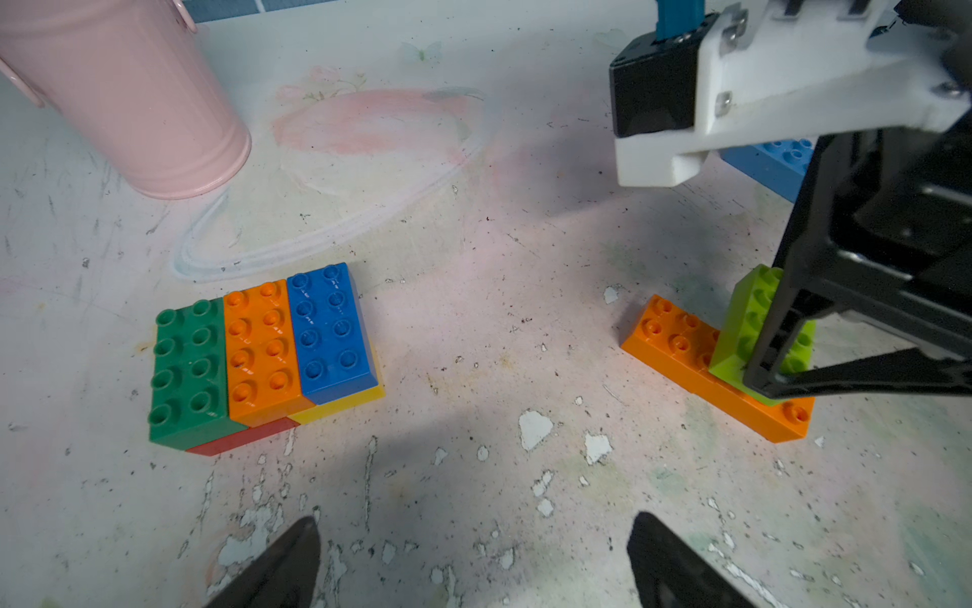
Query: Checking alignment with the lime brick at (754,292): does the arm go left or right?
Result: right
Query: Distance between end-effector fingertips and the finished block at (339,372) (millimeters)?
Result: 98 millimeters
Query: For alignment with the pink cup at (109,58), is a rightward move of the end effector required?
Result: no
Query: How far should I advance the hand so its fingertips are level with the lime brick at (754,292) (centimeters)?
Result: 9 centimeters
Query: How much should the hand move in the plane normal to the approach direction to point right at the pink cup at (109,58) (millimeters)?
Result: 196 millimeters left and 126 millimeters up
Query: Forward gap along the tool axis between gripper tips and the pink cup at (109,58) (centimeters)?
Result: 16 centimeters
